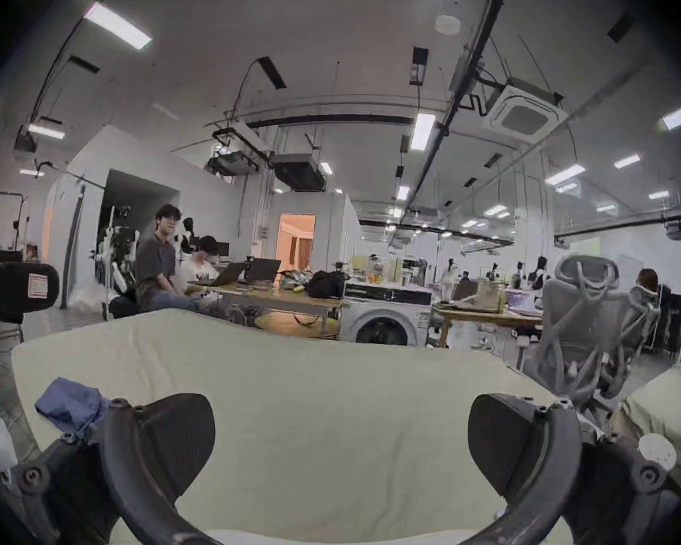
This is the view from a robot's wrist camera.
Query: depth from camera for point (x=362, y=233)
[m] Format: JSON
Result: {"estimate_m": 8.52}
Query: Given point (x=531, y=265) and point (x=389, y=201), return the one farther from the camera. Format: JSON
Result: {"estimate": "point (x=389, y=201)"}
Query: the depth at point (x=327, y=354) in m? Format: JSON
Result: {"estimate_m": 0.94}
